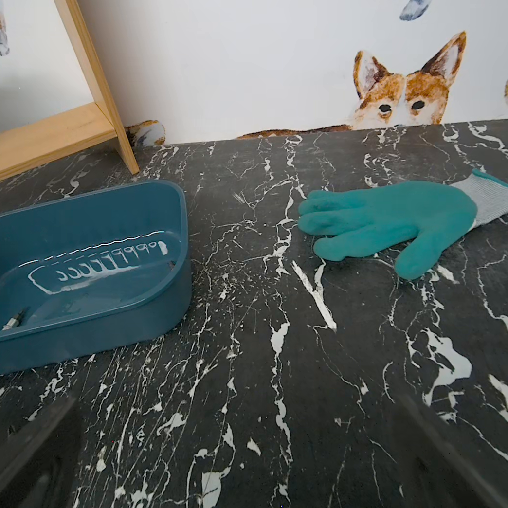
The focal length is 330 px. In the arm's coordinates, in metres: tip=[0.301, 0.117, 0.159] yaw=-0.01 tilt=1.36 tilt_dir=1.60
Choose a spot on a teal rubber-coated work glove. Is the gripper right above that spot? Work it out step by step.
Teal rubber-coated work glove: pixel (425, 212)
Spot straight below the gripper: below the picture
Error right in the picture: about 0.169 m
Error up in the picture: about 0.225 m
Picture right, in the arm's axes = (cos(yaw), sin(yaw)) = (cos(-0.01), sin(-0.01)) = (1.000, -0.010)
Picture up, in the arm's axes = (-sin(yaw), cos(yaw)) = (0.010, 1.000)
Move = error right * picture right + error up * picture up = 0.169 * (1.000, -0.010) + 0.225 * (0.010, 1.000) = (0.171, 0.223) m
Goal = tip + move = (0.301, 0.117) + (0.171, 0.223) = (0.472, 0.340) m
Length of the move = sqrt(0.171^2 + 0.223^2) = 0.281 m
Lined up (within 0.02 m)? 0.281 >= 0.02, so no
